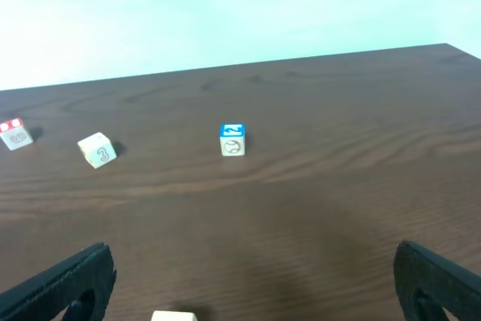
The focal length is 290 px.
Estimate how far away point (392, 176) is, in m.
0.334
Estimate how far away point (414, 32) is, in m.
0.615
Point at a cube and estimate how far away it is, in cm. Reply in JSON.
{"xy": [15, 136], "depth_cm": 39.7}
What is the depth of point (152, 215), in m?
0.303
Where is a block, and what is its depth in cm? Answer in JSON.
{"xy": [96, 147], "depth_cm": 35.1}
